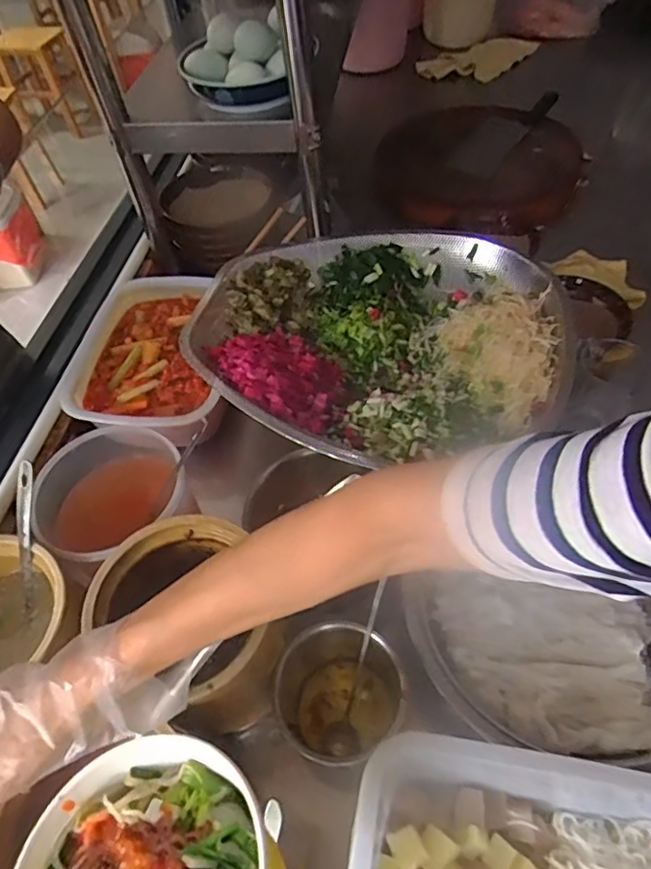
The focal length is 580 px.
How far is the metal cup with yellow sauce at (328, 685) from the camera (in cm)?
54.2
